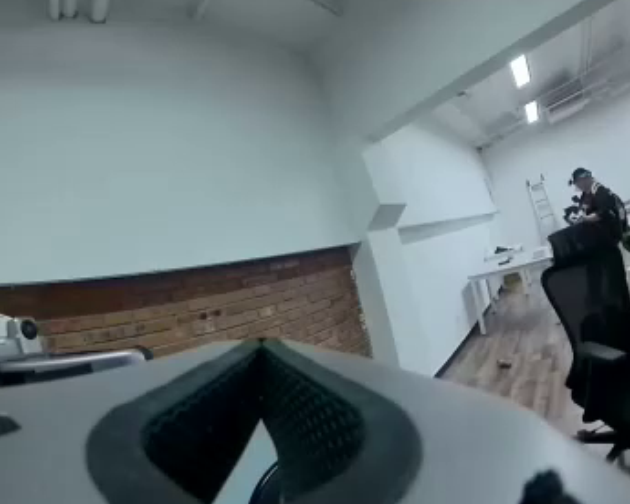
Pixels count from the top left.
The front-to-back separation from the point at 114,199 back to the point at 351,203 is 107 cm.
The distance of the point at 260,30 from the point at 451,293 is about 344 cm.
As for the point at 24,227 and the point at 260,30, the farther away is the point at 260,30.
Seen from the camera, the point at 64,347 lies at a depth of 80 cm.
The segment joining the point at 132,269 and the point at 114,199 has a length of 30 cm.
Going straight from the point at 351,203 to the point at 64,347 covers 186 cm.
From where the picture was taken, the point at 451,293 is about 332 cm away.
